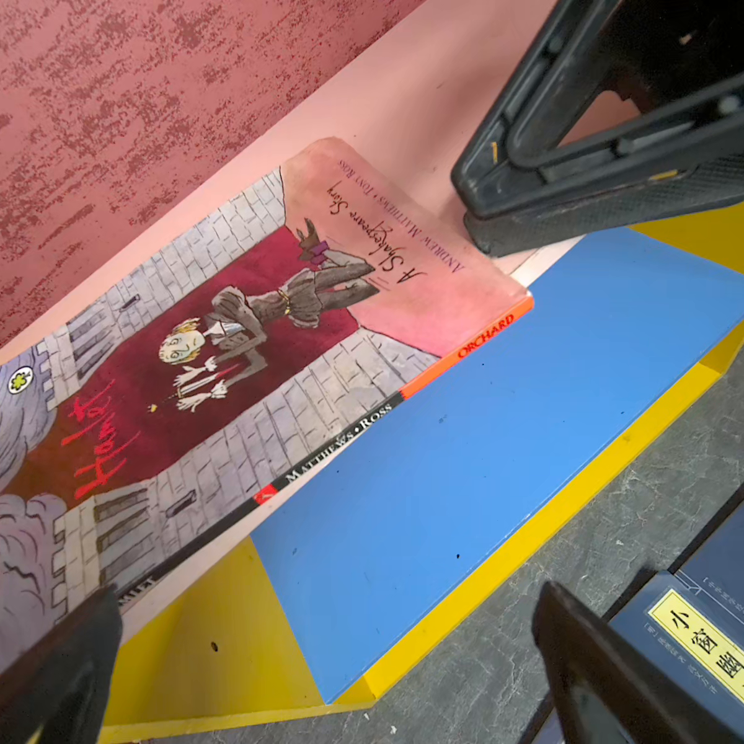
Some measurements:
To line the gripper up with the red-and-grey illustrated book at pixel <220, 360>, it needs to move 4 centimetres to the left.
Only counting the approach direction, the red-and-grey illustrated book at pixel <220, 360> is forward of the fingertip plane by 9 centimetres.
